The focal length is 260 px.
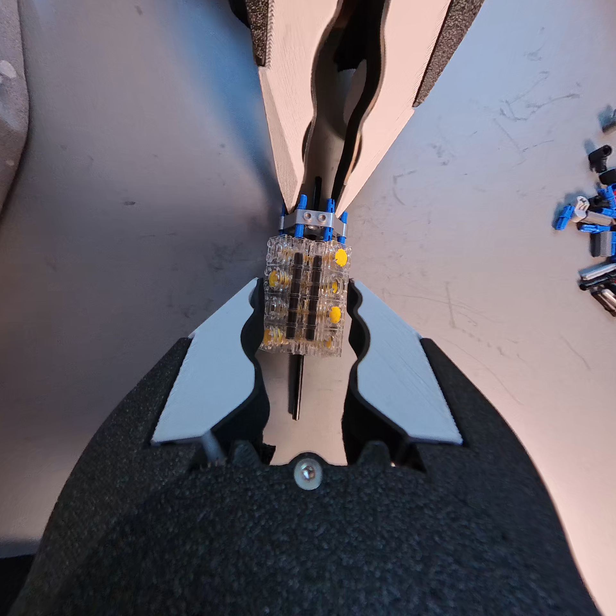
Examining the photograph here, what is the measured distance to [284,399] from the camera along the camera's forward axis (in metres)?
0.166

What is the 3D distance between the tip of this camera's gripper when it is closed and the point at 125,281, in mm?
114

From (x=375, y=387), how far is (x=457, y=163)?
0.570 ft

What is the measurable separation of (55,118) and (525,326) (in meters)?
0.328

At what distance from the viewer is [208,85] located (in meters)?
0.165

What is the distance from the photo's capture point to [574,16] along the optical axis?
0.578 feet

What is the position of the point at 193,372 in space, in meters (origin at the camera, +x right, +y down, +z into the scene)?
(-0.035, 0.020, 0.079)

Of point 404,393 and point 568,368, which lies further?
point 568,368

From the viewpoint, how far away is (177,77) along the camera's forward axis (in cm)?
16.4

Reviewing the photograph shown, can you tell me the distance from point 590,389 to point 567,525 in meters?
0.093

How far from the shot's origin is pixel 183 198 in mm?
164

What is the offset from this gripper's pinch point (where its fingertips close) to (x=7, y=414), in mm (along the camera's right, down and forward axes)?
(-182, 79, 4)

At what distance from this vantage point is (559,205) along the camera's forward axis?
0.175m

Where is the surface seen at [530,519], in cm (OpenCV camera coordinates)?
(4.2, 4.0, 4.9)

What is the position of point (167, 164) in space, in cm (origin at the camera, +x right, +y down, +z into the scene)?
(-8.9, -9.1, 16.3)

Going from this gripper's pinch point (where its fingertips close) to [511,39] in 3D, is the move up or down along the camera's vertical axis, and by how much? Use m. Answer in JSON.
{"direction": "up", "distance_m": 0.166}

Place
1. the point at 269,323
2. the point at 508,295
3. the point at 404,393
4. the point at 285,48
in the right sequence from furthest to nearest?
the point at 508,295 → the point at 269,323 → the point at 285,48 → the point at 404,393

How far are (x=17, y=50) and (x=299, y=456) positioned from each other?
292mm

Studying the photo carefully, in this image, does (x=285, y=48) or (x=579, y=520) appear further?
(x=579, y=520)

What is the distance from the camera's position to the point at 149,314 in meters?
0.162

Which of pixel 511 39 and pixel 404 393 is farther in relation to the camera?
pixel 511 39

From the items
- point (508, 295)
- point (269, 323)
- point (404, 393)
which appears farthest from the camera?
point (508, 295)

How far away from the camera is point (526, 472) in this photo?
0.184 ft

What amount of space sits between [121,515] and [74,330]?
0.157 metres

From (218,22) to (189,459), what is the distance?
0.243 metres

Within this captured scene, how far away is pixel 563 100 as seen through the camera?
6.91 inches

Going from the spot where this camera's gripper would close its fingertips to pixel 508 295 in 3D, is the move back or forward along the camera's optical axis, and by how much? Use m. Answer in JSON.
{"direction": "forward", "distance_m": 0.021}
